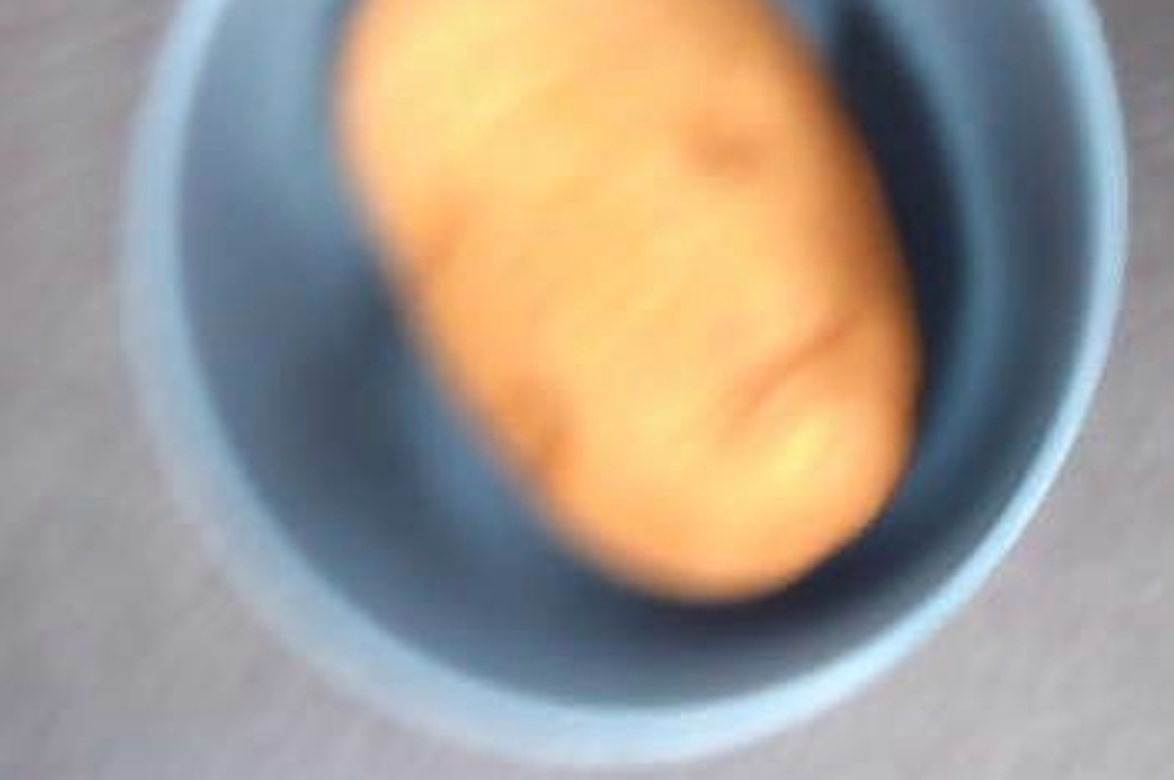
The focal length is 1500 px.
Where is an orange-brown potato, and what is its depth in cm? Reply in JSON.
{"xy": [632, 228], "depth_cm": 17.3}
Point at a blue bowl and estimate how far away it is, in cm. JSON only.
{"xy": [268, 525], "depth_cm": 19.4}
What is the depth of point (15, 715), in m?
0.268
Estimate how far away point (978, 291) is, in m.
0.204
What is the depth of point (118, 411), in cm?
25.8
